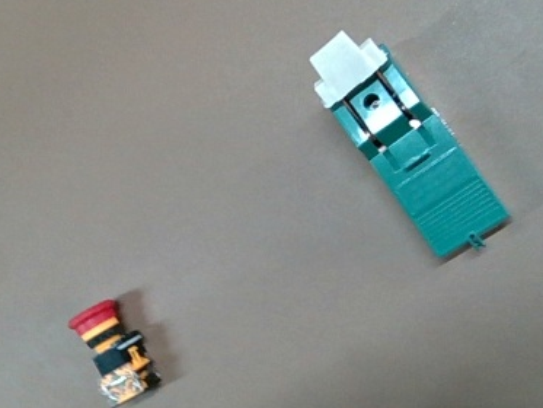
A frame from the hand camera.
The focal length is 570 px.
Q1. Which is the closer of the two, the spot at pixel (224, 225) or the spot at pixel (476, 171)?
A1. spot at pixel (476, 171)

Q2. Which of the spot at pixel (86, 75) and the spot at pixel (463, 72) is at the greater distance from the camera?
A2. spot at pixel (86, 75)

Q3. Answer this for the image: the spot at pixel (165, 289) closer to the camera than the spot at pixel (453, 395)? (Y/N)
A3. N

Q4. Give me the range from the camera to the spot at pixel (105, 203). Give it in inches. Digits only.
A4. 16.9

